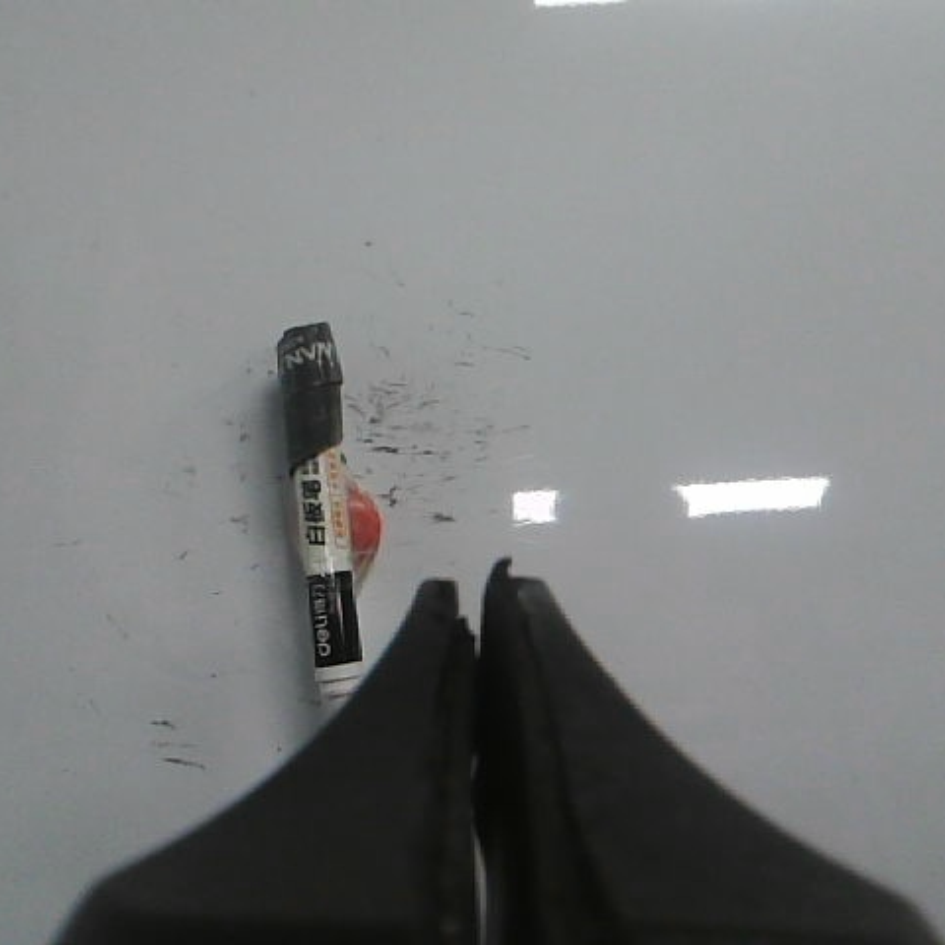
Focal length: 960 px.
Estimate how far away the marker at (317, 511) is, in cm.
30.1
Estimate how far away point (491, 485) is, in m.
0.33
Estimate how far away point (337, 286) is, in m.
0.34
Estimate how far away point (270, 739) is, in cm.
31.8
